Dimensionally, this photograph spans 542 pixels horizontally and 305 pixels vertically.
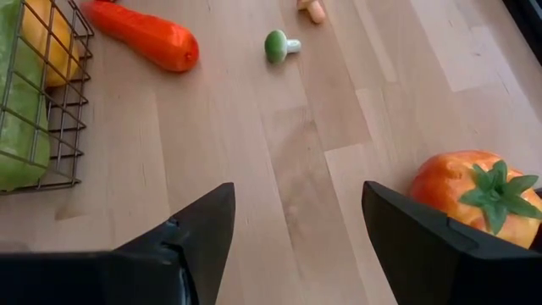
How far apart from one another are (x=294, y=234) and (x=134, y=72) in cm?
21.7

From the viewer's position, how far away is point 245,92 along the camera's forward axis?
0.26m

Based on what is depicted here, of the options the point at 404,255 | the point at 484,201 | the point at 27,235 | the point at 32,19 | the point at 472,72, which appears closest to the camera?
the point at 404,255

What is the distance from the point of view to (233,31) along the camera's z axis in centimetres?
28.4

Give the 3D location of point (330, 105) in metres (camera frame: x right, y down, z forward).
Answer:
(0.059, -0.045, 0.259)

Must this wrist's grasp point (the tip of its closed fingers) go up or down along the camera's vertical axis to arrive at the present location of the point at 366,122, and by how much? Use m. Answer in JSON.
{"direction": "up", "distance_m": 0.047}

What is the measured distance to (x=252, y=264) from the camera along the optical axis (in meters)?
0.22

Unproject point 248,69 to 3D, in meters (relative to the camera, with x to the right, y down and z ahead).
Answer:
(-0.020, -0.082, 0.270)

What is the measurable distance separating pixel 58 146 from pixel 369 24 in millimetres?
329

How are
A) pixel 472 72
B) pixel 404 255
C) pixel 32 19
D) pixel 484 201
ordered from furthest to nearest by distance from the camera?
pixel 472 72, pixel 32 19, pixel 484 201, pixel 404 255

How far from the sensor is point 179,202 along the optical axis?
231 millimetres

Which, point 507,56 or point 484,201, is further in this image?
point 507,56

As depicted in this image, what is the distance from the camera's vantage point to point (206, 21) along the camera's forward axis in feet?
0.94

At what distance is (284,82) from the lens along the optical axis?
10.48 inches

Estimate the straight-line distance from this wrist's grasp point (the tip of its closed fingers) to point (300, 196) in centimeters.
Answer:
12.7

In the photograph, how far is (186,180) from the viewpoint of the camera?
0.778 ft

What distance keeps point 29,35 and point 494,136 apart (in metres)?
0.40

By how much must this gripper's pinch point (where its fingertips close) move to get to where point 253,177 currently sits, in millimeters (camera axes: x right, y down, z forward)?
(-24, 3, 129)

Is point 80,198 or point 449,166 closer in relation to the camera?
point 449,166

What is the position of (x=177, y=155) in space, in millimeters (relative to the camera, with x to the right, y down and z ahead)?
(-82, 2, 244)

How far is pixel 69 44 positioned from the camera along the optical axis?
23.9 cm

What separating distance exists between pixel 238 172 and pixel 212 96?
0.08 metres

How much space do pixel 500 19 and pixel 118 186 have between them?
1.383ft

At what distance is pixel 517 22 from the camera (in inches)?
11.45

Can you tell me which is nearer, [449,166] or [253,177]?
[449,166]

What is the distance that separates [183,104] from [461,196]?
23.5 cm

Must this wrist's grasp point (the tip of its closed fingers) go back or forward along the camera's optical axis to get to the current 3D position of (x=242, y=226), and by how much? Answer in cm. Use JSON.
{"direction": "forward", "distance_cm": 11.7}
